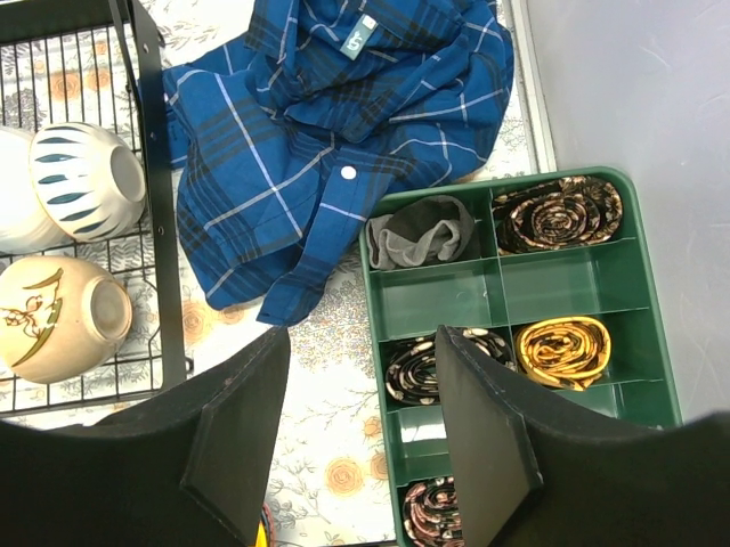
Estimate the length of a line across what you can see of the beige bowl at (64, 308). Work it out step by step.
Real size ~ 10.4 cm
Edges: (66, 258), (66, 378)
Size in the image = 378 - 258 = 120 px
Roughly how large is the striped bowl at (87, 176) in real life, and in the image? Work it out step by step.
Real size ~ 10.2 cm
Edges: (71, 123), (105, 237)
Size in the image = sqrt((105 - 71)**2 + (237 - 123)**2) = 119 px
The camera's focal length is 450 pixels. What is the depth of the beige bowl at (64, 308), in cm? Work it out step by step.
Depth = focal length * real size / size in the image = 450 * 10.4 / 120 = 39.0 cm
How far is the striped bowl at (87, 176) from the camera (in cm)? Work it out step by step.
Depth = focal length * real size / size in the image = 450 * 10.2 / 119 = 38.6 cm
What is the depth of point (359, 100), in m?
0.438
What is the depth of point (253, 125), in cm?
33.7
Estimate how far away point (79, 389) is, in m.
0.464
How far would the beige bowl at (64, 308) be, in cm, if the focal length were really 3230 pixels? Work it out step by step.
Depth = focal length * real size / size in the image = 3230 * 10.4 / 120 = 279.9 cm
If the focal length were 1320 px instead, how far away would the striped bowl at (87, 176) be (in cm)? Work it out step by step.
Depth = focal length * real size / size in the image = 1320 * 10.2 / 119 = 113.1 cm
